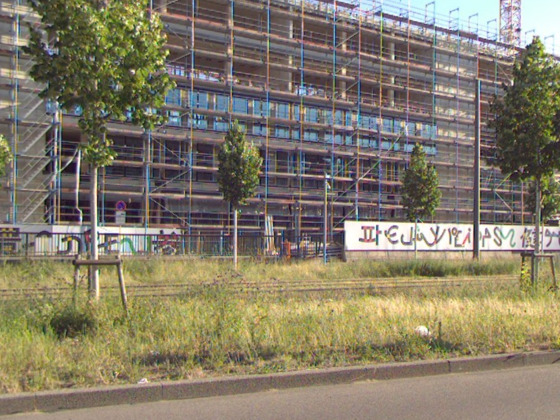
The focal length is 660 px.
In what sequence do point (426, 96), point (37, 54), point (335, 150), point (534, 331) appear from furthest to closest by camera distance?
point (426, 96) > point (335, 150) > point (37, 54) > point (534, 331)

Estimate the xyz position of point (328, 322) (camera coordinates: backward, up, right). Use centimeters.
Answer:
(-934, -154, 70)

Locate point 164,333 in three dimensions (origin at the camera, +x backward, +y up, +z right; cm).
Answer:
(-804, -145, -141)

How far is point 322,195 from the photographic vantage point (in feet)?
179

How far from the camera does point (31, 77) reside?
9.72 meters

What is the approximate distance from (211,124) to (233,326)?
137 ft

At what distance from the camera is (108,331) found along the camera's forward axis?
773 cm

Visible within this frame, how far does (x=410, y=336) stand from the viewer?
7.52 meters

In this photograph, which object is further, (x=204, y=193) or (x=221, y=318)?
(x=204, y=193)

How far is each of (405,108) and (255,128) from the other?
49.3ft

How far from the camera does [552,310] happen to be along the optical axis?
10040 millimetres

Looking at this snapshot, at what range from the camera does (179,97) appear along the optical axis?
48300mm

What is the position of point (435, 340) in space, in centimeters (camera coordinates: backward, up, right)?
(-755, -145, 181)

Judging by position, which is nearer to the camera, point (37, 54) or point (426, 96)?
point (37, 54)

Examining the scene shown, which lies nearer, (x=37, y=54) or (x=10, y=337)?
(x=10, y=337)

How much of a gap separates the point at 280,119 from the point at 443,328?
147 feet

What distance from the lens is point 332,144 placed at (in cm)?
5554

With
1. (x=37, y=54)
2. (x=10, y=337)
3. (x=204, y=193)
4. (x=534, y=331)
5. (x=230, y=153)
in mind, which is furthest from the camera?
(x=204, y=193)

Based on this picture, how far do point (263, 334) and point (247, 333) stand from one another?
0.20 metres

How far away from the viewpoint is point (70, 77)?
929 centimetres

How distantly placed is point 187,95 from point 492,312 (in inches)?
1563

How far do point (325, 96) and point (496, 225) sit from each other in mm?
18142

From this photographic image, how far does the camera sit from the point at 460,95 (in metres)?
61.9
